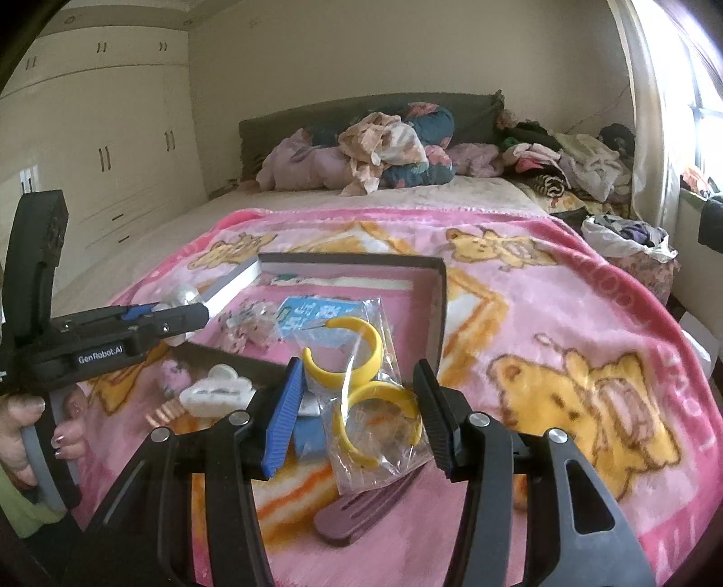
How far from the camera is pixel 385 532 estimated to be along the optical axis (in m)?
0.126

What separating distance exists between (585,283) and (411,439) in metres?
0.397

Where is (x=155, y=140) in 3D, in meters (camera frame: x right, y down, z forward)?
(-1.901, -1.466, 1.756)

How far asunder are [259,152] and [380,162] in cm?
142.8

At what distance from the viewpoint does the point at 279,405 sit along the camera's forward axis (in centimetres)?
8.5

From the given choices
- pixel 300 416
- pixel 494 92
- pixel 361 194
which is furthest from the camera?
pixel 494 92

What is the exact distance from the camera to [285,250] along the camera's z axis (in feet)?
1.777

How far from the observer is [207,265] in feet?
1.743

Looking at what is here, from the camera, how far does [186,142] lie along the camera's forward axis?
213.5cm

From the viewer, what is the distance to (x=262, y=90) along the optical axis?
187.9cm

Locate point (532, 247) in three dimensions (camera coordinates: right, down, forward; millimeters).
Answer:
(337, -96, 457)

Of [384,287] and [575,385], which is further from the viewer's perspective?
[384,287]

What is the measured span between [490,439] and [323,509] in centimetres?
12.5

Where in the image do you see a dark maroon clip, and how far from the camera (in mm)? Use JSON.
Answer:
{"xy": [362, 509], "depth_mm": 135}

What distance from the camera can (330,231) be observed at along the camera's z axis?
24.14 inches

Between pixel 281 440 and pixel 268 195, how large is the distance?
150.6 cm

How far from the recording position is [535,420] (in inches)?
6.51

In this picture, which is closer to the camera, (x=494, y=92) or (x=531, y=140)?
(x=531, y=140)
